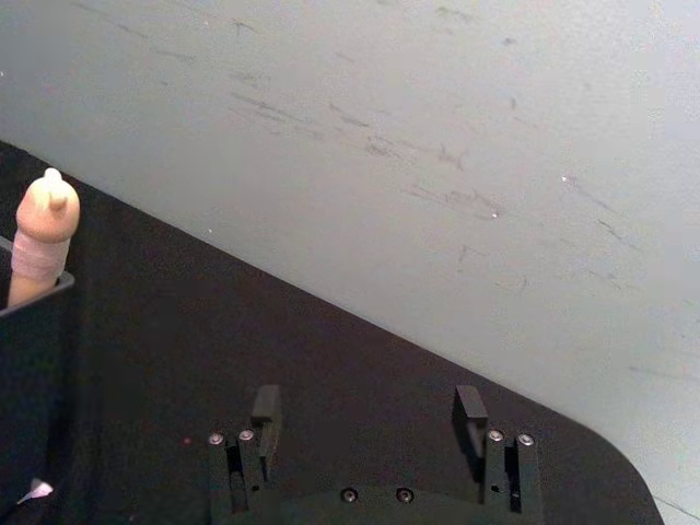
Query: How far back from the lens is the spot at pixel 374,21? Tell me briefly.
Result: The spot at pixel 374,21 sits 355 mm from the camera.
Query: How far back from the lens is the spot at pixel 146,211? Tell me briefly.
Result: The spot at pixel 146,211 sits 487 mm from the camera.
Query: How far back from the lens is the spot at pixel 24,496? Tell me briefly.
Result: The spot at pixel 24,496 sits 208 mm from the camera.
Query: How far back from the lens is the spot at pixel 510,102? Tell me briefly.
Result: The spot at pixel 510,102 sits 348 mm from the camera.
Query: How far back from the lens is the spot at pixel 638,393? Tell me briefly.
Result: The spot at pixel 638,393 sits 406 mm from the camera.
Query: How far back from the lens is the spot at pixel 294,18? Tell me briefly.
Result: The spot at pixel 294,18 sits 371 mm from the camera.
